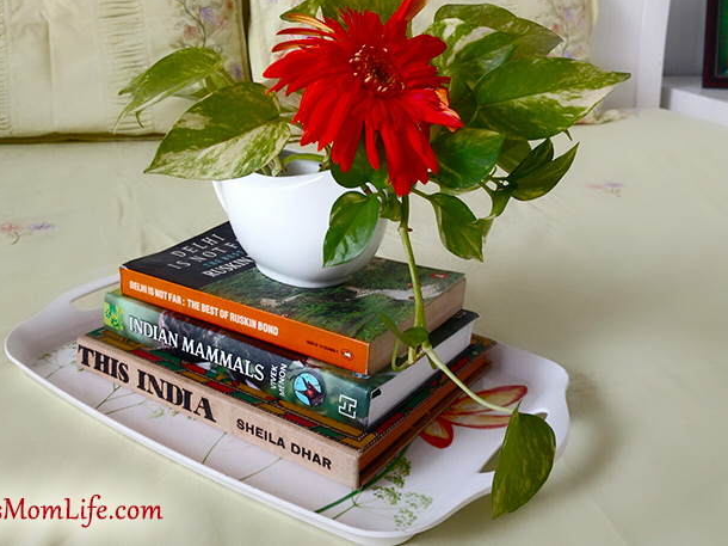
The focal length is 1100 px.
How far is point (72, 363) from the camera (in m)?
0.79
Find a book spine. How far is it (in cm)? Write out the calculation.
Position in the image: (218, 409)
Opposite edges: (78, 347), (357, 471)
Size in the image = √((357 - 78)² + (471 - 347)²) = 305 px
Actual size ≈ 19.5 cm
Depth = focal length × actual size / size in the image = 1100 × 19.5 / 305 = 70.3 cm
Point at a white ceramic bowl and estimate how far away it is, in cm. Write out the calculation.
Position in the image: (290, 224)
Opposite edges: (216, 181), (355, 271)
Size in the image = √((355 - 216)² + (271 - 181)²) = 166 px
Actual size ≈ 10.8 cm
Depth = focal length × actual size / size in the image = 1100 × 10.8 / 166 = 71.6 cm
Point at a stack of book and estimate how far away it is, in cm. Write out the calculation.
Position in the image: (285, 353)
Opposite edges: (85, 335), (479, 374)
Size in the image = √((479 - 85)² + (374 - 335)²) = 396 px
Actual size ≈ 25.7 cm
Depth = focal length × actual size / size in the image = 1100 × 25.7 / 396 = 71.4 cm
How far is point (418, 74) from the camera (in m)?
0.61
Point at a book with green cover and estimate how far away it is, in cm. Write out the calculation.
Position in the image: (283, 362)
Opposite edges: (108, 326), (419, 384)
Size in the image = √((419 - 108)² + (384 - 326)²) = 316 px
Actual size ≈ 20.3 cm
Depth = focal length × actual size / size in the image = 1100 × 20.3 / 316 = 70.7 cm
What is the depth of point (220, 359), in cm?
71.7
